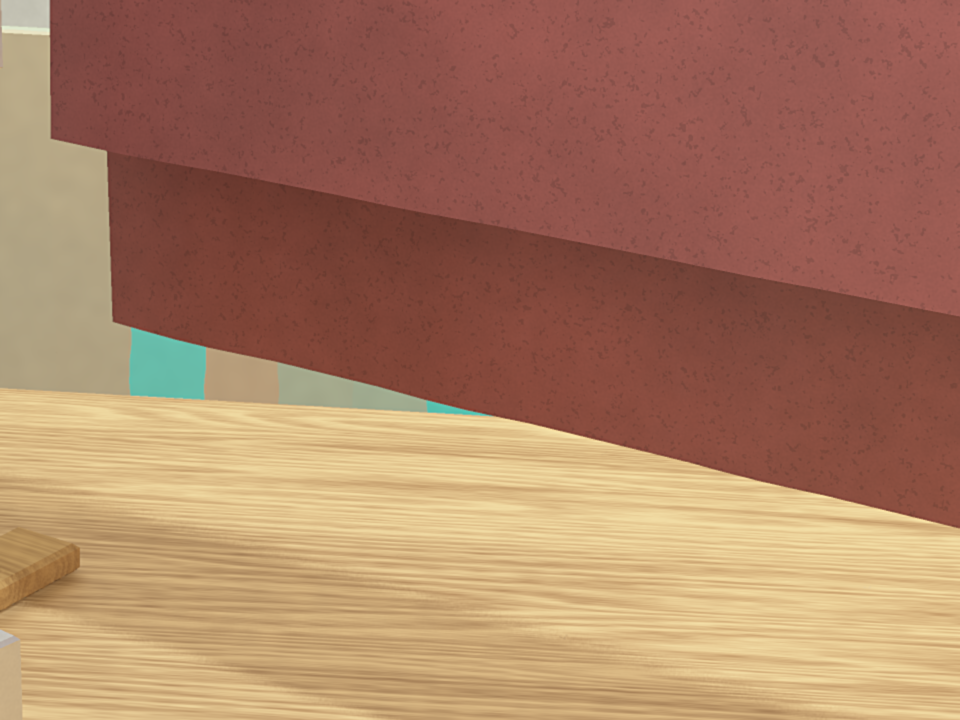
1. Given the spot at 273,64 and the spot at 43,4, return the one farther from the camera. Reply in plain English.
Probably the spot at 43,4.
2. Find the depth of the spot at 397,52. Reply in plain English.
It's 525 mm away.
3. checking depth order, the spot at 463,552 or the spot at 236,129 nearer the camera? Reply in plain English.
The spot at 236,129 sits closer.
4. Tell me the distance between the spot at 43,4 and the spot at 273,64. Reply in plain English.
Best guess: 2959 mm.
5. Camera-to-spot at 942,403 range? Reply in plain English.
It's about 505 mm away.
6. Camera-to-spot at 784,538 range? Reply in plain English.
823 mm, roughly.
